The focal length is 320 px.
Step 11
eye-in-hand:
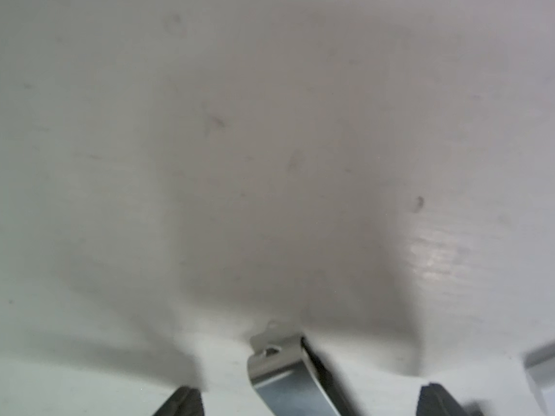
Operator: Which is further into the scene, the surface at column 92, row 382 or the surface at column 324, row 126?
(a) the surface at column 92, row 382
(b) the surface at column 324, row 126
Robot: a
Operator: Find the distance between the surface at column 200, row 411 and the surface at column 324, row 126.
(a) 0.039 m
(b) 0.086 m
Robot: b
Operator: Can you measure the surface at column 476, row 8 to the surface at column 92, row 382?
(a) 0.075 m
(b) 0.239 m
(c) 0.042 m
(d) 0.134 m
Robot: d
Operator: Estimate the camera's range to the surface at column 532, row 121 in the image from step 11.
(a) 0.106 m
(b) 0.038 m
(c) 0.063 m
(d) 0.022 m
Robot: c
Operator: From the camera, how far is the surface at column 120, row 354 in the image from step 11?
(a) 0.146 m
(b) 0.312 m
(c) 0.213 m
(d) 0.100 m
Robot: d
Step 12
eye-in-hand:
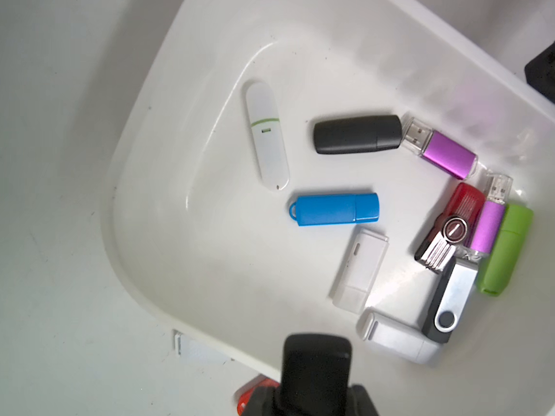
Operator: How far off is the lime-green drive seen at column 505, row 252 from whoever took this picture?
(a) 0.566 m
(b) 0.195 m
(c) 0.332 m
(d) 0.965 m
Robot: b
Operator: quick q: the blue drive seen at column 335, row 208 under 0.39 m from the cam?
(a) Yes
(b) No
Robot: a
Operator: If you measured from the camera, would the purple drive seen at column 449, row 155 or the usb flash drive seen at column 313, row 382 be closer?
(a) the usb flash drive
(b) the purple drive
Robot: a
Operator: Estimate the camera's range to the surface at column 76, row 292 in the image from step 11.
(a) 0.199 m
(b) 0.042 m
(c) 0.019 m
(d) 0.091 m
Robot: d
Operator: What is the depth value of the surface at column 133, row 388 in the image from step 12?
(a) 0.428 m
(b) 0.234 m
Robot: b
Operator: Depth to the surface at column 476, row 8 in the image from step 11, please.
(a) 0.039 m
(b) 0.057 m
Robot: b
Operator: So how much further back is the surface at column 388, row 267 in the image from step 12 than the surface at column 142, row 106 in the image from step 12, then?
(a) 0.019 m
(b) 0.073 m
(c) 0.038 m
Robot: b
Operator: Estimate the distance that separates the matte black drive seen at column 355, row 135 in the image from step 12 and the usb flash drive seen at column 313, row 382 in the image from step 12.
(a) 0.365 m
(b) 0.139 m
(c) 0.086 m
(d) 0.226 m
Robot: b
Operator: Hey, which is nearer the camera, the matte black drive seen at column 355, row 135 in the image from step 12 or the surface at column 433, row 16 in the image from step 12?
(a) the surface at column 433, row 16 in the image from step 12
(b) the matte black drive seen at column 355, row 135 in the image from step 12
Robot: a
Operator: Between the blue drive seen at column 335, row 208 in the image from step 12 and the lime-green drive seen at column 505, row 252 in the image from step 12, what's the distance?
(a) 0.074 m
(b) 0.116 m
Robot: b
